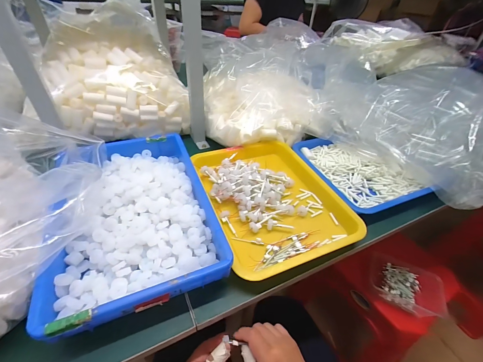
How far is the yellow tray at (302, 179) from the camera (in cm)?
51.0
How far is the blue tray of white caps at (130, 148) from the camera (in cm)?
44.0
